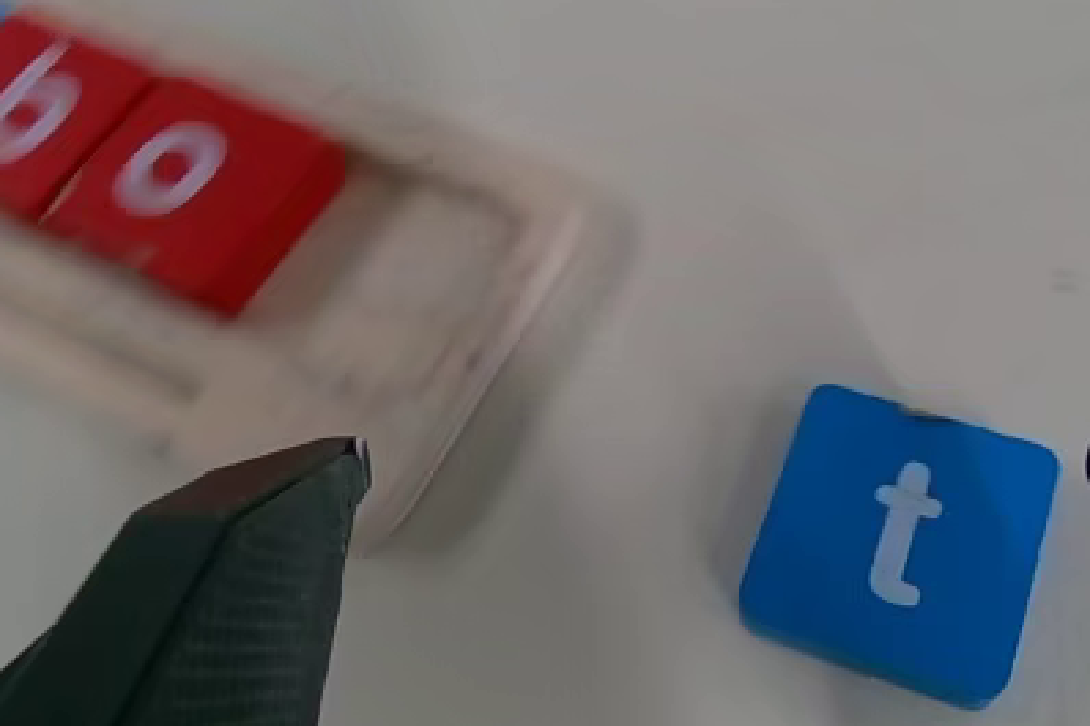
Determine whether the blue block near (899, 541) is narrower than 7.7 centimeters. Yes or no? Yes
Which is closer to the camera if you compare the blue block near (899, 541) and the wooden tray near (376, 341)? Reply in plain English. That would be the blue block.
